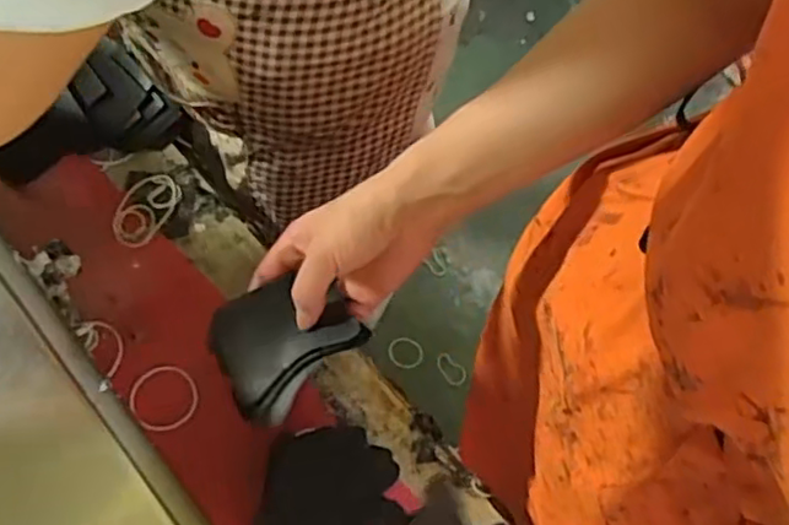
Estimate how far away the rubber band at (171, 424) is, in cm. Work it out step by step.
Endpoints: (127, 398), (200, 398)
Physical span ≈ 5.2 cm
Span in the image = 200 − 127 = 73 px
Focal length ≈ 760 px
Depth = focal length × physical span / span in the image = 760 × 5.2 / 73 = 54.1 cm
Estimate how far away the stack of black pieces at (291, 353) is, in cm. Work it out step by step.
Endpoints: (234, 400), (344, 296)
Physical span ≈ 9.5 cm
Span in the image = √((344 − 234)² + (400 − 296)²) = 151 px
Depth = focal length × physical span / span in the image = 760 × 9.5 / 151 = 47.8 cm
